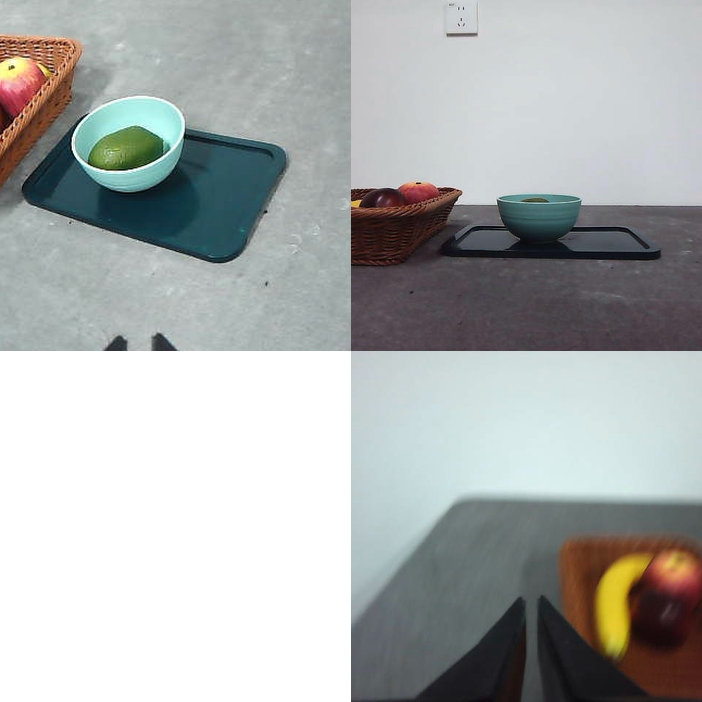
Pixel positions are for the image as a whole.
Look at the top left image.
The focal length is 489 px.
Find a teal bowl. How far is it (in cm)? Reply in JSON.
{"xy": [155, 117], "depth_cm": 53.9}
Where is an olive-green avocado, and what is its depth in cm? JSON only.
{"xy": [126, 148], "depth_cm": 50.5}
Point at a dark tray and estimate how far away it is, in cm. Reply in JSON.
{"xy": [215, 198], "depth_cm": 50.3}
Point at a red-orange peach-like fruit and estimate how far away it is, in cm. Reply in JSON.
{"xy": [16, 82], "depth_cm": 57.1}
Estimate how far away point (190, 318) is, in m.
0.426
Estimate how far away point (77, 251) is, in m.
0.498
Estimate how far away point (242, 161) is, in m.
0.529
